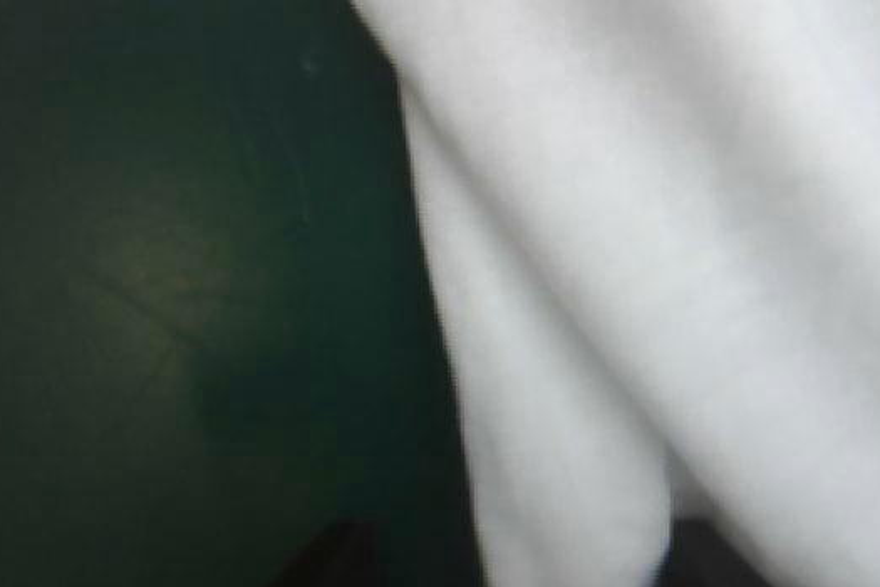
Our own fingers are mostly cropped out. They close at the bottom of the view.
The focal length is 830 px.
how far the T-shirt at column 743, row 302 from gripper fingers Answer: approx. 2 in
